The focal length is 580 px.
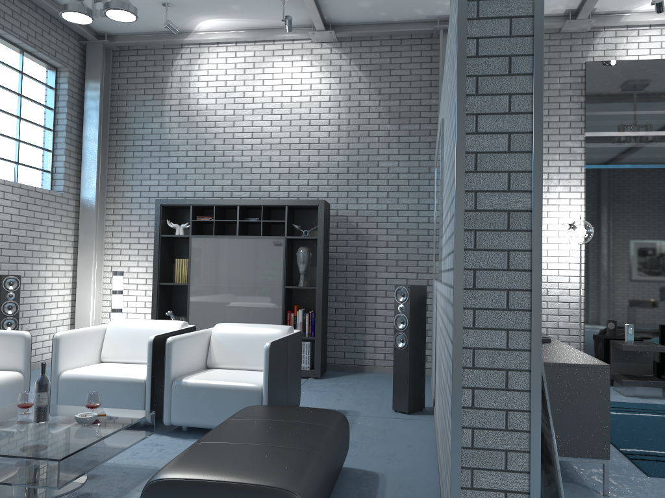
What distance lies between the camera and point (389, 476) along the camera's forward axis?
10.6 feet

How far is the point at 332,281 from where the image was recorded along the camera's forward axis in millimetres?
6732

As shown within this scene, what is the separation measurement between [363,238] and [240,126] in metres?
2.03

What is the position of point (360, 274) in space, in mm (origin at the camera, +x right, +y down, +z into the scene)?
(320, 298, 6685)

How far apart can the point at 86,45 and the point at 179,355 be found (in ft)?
15.9

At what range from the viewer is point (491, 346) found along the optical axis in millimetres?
2084

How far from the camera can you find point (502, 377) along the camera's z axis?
2.07 meters

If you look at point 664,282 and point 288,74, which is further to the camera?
point 288,74

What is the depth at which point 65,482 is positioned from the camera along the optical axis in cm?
252

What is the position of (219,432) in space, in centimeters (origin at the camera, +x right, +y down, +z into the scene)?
(-55, 89, 280)

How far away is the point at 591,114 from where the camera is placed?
623 cm

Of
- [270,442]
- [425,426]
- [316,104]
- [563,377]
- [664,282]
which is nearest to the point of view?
[270,442]

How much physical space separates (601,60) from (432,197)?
7.80ft

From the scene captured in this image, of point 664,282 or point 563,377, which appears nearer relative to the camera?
point 563,377

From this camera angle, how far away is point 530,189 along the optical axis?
209 centimetres

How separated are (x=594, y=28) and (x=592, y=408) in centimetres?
497

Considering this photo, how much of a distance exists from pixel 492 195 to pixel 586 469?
7.23 ft

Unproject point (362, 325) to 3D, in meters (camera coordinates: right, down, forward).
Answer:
(0.34, 0.89, 6.66)

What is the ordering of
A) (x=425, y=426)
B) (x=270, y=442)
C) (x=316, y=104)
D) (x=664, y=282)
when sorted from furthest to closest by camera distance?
(x=316, y=104), (x=664, y=282), (x=425, y=426), (x=270, y=442)

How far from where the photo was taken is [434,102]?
21.8 ft

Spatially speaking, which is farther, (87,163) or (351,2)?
(87,163)

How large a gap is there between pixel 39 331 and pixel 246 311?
232 cm

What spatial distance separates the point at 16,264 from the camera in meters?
6.00
